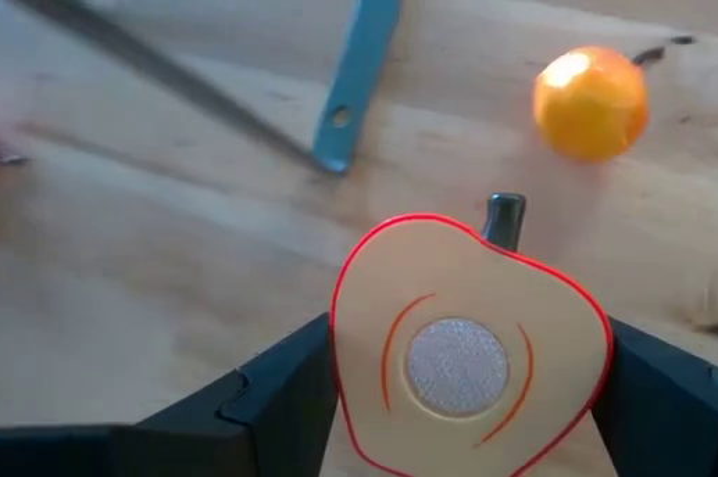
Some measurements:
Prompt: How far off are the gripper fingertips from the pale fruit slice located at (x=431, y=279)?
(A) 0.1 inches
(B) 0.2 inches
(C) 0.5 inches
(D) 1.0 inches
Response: (D)

